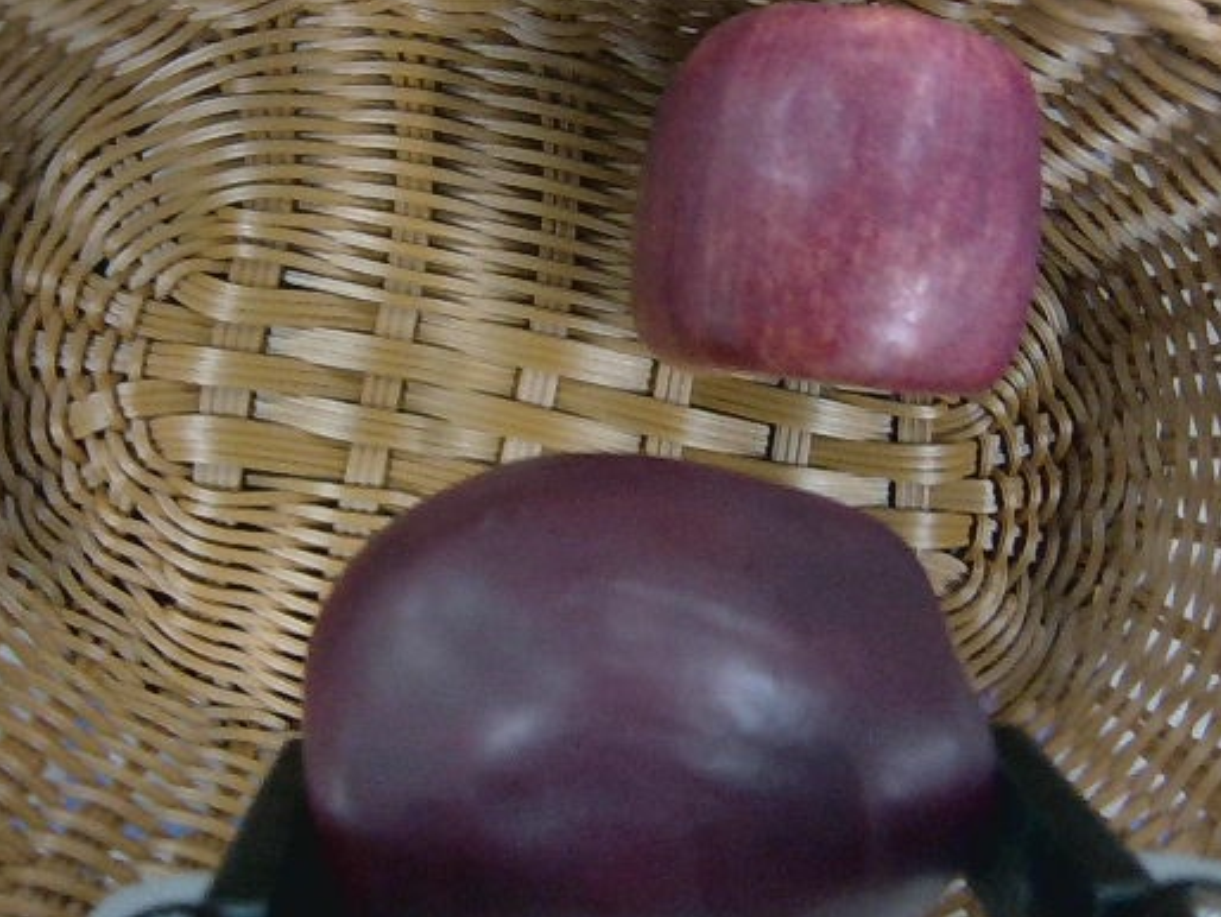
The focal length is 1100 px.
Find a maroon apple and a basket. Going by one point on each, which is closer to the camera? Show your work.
Maroon apple: at (837, 224), depth ~ 18.2 cm
Basket: at (224, 117), depth ~ 24.0 cm
Depths: 18.2 < 24.0
Answer: maroon apple
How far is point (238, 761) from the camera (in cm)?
24.6
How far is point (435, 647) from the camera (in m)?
0.137
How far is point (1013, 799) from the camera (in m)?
0.129
